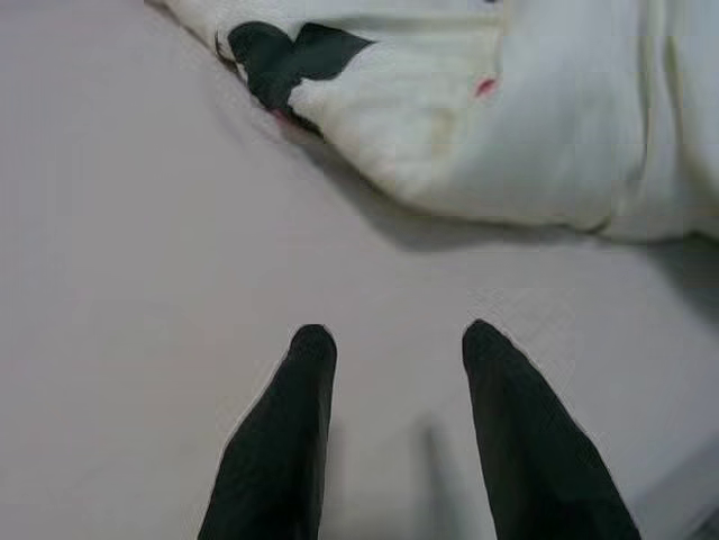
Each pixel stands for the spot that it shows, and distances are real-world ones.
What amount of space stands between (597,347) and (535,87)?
120 mm

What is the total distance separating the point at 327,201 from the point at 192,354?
11.1 cm

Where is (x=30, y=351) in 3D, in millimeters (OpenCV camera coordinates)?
(-162, 39, 221)

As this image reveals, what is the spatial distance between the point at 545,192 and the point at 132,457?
222 mm

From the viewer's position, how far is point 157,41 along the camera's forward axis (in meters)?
0.463

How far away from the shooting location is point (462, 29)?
1.040 feet

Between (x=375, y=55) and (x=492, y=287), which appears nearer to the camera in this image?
(x=492, y=287)

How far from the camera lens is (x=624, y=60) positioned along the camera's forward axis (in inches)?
8.10

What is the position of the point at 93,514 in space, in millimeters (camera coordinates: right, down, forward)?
(-102, 91, 171)

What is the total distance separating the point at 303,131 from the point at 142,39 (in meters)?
0.283

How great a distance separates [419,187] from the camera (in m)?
0.227

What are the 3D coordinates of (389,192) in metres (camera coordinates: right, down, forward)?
(0.013, -0.041, 0.243)

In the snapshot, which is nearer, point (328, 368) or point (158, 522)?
point (328, 368)

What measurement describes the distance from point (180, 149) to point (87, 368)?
0.566ft

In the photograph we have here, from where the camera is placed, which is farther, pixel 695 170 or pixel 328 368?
pixel 695 170

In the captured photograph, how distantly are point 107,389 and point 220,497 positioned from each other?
0.174m

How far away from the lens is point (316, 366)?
0.086 m

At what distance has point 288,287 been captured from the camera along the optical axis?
8.96 inches

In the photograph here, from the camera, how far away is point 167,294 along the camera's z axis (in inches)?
9.26

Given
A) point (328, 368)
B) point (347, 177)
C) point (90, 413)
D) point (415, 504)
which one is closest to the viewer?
point (328, 368)

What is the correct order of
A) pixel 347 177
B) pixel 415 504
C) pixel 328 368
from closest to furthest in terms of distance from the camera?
pixel 328 368
pixel 415 504
pixel 347 177

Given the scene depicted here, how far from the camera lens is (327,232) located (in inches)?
9.79

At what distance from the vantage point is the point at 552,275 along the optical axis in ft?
0.710
